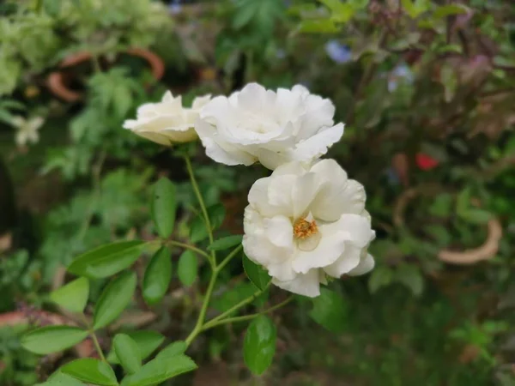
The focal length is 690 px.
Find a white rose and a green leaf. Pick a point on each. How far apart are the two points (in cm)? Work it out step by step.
White rose: pixel (267, 126), depth ~ 32.7 cm
Green leaf: pixel (106, 259), depth ~ 35.1 cm
Difference in the image plane ~ 10.5 cm
Depth difference = 35.1 - 32.7 = 2.4 cm
Distance = sqrt(difference in the image plane**2 + depth difference**2) = sqrt(10.5**2 + 2.4**2) = 10.8 cm
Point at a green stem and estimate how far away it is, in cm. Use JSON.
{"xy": [201, 206], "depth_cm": 36.5}
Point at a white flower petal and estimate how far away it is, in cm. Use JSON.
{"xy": [336, 192], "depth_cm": 31.6}
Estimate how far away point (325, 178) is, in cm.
31.4
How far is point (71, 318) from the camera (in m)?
0.431
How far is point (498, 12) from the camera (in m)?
0.482
